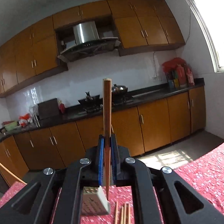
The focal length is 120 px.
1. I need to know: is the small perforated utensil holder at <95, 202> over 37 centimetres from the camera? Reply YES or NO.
NO
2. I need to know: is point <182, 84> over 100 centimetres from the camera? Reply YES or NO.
YES
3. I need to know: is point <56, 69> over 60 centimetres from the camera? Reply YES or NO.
YES
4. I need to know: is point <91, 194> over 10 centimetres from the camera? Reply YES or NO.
YES
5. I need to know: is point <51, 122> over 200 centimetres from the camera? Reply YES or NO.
NO
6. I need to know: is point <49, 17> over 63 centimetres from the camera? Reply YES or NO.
YES
